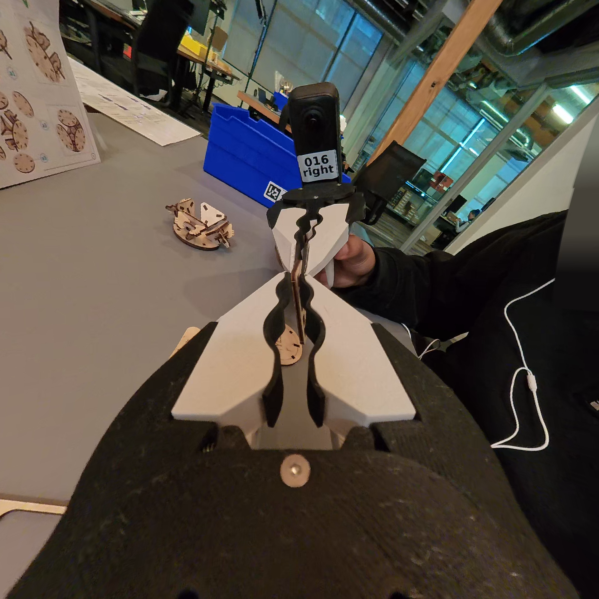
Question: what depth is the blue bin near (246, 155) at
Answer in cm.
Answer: Roughly 42.2 cm

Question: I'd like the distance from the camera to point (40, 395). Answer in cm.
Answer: Roughly 12.5 cm

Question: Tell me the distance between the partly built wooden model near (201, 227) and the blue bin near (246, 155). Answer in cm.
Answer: Roughly 23.5 cm

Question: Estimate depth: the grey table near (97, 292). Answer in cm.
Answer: Roughly 17.9 cm

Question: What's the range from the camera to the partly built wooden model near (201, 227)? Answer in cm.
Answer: Roughly 25.7 cm

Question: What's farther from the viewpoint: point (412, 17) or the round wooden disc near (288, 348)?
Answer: Point (412, 17)

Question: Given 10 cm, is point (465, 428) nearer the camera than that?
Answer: Yep

